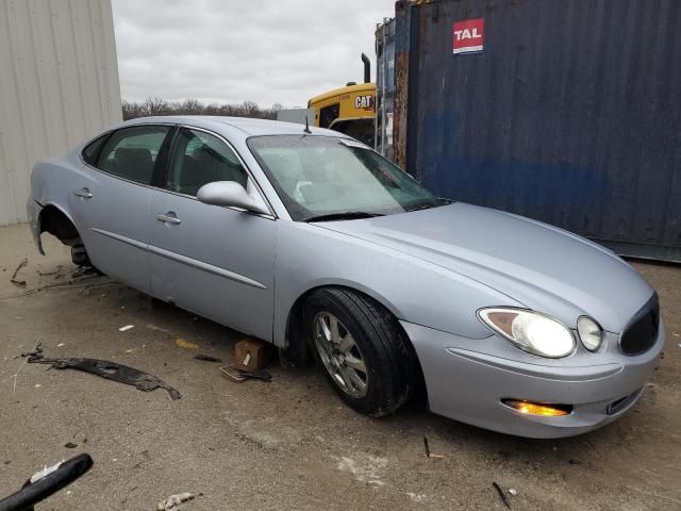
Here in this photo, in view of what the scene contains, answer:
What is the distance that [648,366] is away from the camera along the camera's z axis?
7.68ft

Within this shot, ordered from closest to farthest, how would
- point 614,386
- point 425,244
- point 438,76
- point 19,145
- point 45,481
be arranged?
point 45,481
point 614,386
point 425,244
point 438,76
point 19,145

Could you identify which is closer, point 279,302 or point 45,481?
point 45,481

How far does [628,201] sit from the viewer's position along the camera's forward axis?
17.8 feet

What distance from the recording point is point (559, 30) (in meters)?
5.51

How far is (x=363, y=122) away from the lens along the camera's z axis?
10.0 m

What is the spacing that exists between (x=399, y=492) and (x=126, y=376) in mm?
1799

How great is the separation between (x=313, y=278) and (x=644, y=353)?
5.07ft

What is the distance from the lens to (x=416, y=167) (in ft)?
22.4

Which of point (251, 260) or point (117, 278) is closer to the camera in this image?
point (251, 260)

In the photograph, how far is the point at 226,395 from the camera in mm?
2900

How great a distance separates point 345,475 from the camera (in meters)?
2.25

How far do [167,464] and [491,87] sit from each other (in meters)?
5.33

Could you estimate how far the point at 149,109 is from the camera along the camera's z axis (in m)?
23.9

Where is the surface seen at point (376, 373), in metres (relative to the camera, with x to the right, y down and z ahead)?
(0.16, 0.54, 2.42)

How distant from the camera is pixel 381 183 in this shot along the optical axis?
135 inches

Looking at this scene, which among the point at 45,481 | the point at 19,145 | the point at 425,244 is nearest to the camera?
the point at 45,481

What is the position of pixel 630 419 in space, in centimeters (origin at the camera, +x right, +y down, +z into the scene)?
(148, 84, 268)

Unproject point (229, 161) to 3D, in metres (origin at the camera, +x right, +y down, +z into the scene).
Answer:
(-0.67, -0.57, 3.17)

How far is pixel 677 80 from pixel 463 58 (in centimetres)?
221

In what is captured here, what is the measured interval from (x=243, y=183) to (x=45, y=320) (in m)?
2.16

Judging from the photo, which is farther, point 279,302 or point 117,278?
point 117,278

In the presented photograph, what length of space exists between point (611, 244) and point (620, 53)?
1.93 metres
